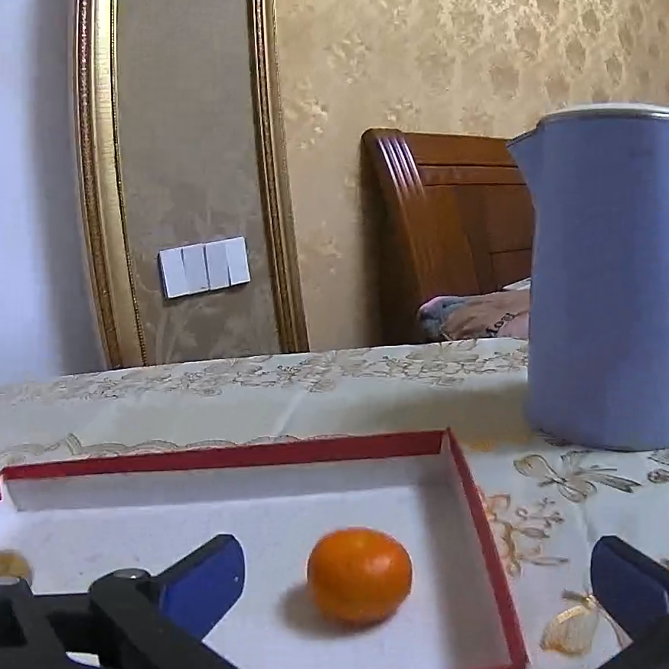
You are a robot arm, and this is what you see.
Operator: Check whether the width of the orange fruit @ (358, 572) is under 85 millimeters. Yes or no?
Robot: yes
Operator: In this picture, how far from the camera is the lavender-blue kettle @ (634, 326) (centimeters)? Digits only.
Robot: 35.3
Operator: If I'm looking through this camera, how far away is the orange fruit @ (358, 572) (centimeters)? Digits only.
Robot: 22.3
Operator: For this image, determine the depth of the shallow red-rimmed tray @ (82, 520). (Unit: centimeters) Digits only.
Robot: 32.3
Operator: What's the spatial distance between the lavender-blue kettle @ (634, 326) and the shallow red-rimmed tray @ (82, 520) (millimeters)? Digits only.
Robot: 385
